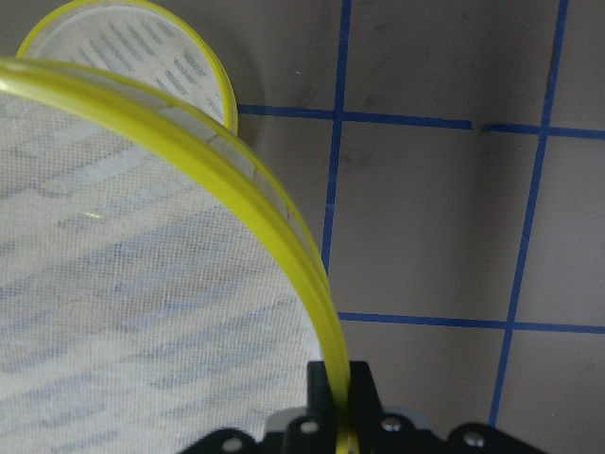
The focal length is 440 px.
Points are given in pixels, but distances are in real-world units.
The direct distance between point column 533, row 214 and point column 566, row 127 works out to 105 mm.
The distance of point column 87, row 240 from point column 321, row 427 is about 99 mm.
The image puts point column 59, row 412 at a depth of 170 mm.
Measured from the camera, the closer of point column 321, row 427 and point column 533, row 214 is point column 321, row 427.
